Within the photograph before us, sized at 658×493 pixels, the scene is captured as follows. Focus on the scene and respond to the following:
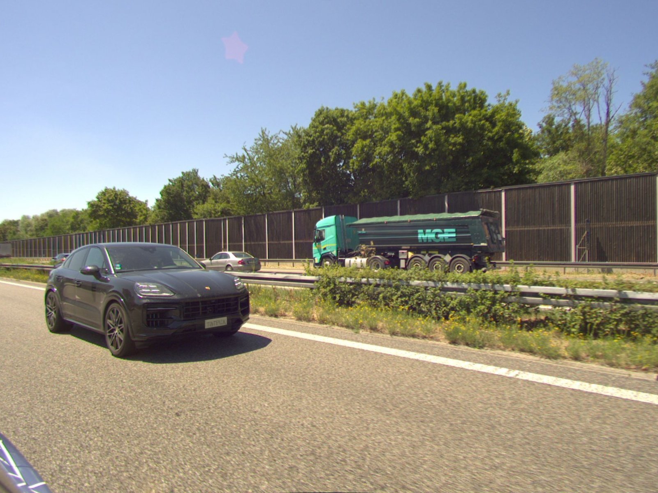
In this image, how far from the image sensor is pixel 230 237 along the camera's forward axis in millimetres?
46883

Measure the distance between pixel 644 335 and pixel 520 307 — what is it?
1.72m

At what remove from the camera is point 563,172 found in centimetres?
3259

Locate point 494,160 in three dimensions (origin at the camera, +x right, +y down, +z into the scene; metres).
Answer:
(11.57, -5.85, 28.71)

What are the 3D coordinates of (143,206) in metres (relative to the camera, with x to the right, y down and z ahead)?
(-33.56, -7.07, 74.06)

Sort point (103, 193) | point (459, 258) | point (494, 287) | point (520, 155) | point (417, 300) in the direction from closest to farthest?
point (494, 287) < point (417, 300) < point (459, 258) < point (520, 155) < point (103, 193)

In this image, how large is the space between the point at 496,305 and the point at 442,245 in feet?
46.7

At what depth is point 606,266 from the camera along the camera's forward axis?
21384 mm

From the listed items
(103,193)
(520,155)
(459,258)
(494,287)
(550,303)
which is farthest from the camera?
(103,193)

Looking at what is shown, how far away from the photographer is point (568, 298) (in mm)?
6576

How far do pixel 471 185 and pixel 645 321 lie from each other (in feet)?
79.2

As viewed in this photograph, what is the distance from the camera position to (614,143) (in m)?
27.9

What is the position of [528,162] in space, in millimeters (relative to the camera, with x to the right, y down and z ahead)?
(13641, -5589, 28086)

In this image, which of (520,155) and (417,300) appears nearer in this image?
(417,300)

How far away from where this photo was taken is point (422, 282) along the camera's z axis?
8234 mm

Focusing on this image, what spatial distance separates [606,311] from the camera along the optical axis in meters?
6.21

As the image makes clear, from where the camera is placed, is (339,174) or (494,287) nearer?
(494,287)

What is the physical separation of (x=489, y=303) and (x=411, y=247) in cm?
1513

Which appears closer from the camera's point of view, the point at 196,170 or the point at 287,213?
the point at 287,213

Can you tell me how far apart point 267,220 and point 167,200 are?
19.1 meters

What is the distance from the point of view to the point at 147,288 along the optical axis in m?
8.39

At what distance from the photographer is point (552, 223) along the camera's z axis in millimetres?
24998

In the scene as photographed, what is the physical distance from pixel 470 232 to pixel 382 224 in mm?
5146
